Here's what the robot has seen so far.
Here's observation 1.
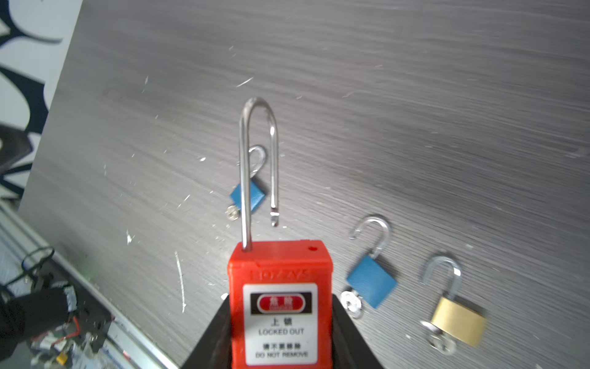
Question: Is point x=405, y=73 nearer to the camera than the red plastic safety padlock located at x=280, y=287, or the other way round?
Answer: red plastic safety padlock located at x=280, y=287

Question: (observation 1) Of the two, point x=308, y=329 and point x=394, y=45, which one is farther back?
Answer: point x=394, y=45

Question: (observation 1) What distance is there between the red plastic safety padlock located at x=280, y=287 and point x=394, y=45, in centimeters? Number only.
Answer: 27.1

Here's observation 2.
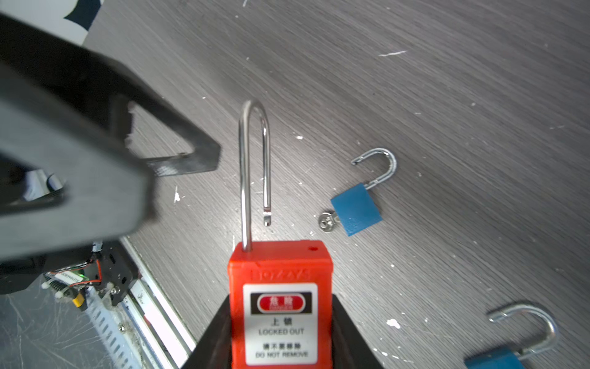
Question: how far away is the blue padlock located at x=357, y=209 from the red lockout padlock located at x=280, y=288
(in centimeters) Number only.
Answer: 14.1

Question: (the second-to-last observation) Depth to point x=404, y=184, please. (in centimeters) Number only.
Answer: 21.7

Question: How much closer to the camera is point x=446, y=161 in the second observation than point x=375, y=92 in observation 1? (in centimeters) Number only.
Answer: 4.7

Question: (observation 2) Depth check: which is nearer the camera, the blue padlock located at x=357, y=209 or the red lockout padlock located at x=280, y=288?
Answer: red lockout padlock

